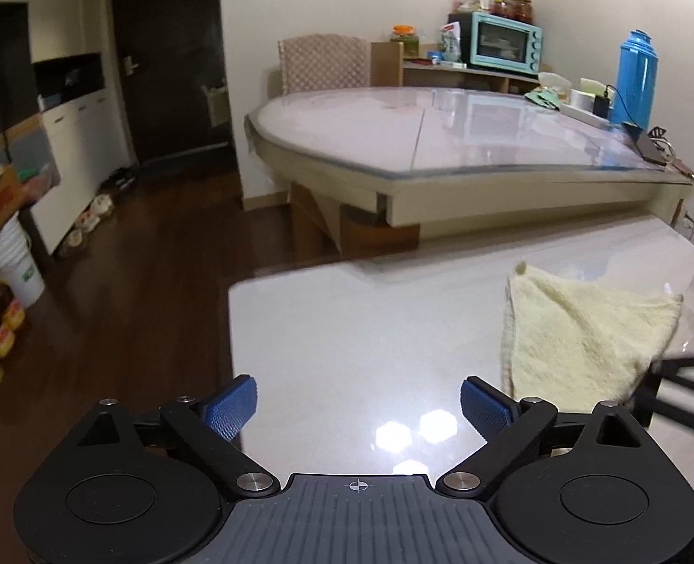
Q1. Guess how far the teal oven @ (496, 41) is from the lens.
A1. 52.3 in.

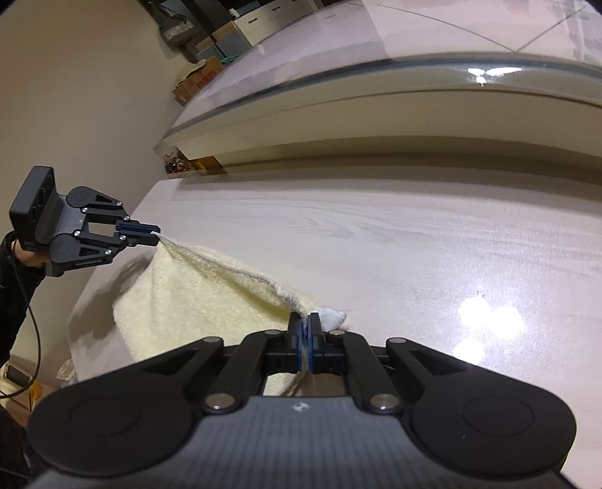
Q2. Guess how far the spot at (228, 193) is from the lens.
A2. 15.9 in.

